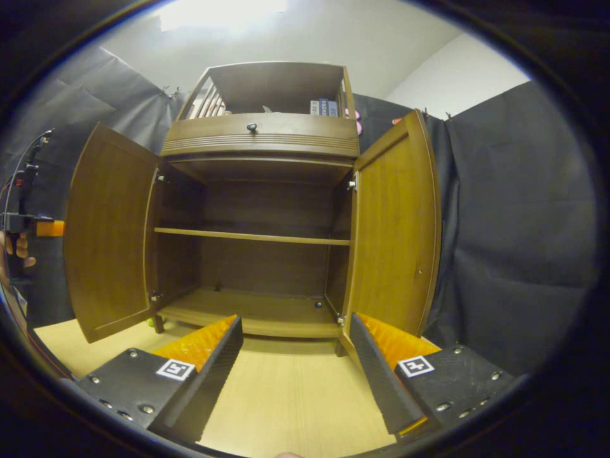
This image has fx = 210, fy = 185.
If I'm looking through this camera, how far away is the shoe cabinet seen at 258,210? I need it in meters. about 0.794 meters
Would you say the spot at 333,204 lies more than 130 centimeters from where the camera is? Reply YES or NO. NO
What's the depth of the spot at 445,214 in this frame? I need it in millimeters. about 906 millimeters
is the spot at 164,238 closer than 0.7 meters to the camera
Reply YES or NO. YES
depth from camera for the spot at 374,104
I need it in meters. about 0.963 meters
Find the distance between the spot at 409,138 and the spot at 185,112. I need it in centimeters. about 67.7 centimeters
